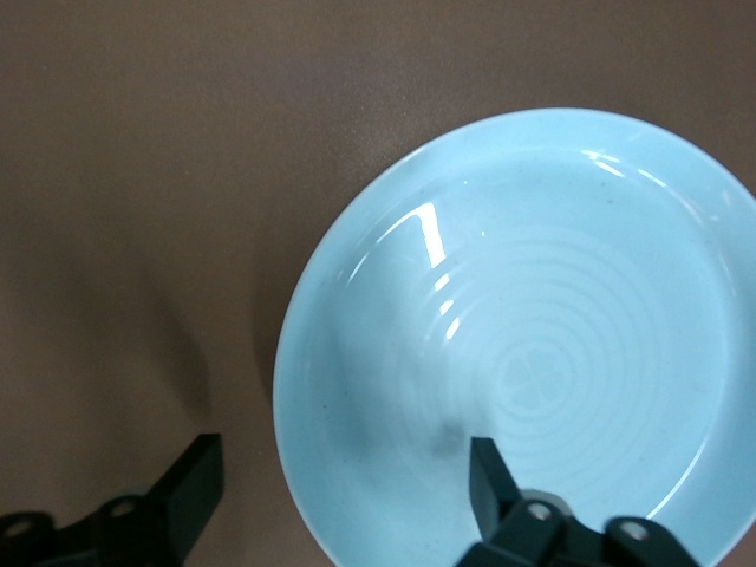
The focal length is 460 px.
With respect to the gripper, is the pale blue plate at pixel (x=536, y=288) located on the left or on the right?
Right
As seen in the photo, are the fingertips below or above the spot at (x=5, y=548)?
Above
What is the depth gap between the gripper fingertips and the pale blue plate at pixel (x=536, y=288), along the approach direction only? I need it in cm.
About 0.7 centimetres
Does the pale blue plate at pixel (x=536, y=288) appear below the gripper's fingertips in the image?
No
